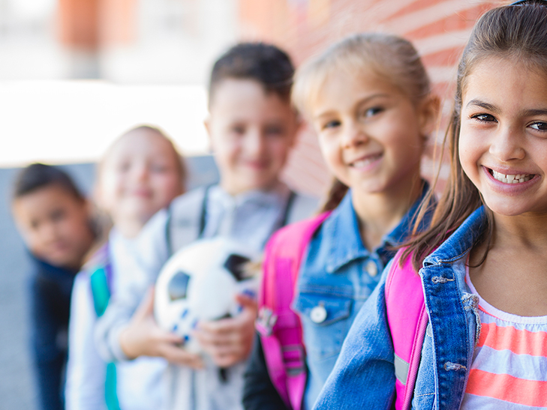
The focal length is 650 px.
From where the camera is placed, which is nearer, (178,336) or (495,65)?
(495,65)

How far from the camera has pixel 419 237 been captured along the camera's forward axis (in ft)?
4.67

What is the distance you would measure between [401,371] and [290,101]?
4.56 feet

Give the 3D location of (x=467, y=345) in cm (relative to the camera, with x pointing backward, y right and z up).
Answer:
(-123, 37, -27)

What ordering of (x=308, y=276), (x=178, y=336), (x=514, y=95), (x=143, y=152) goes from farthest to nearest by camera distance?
(x=143, y=152)
(x=178, y=336)
(x=308, y=276)
(x=514, y=95)

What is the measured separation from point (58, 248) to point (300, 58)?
3594mm

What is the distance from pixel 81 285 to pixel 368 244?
146cm

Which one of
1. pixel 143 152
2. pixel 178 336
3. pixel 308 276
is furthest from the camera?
pixel 143 152

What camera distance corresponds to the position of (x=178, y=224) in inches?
99.7

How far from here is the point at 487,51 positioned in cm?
129

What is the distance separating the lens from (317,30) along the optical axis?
525 centimetres

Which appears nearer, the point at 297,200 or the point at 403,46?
the point at 403,46

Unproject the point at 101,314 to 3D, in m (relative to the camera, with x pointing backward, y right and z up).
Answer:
(-2.70, -0.71, -0.45)

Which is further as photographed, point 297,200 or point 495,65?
point 297,200

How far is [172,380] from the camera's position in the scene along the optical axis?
2.32m

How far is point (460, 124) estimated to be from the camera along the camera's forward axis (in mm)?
1425

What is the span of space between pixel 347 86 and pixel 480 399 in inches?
36.1

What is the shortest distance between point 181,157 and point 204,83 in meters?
20.8

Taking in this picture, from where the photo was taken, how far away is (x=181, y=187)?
3.03 metres

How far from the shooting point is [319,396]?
55.3 inches

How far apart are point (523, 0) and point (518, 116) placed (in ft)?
0.97

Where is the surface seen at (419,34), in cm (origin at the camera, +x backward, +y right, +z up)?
(-290, 66, 77)

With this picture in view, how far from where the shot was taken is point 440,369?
1.23m
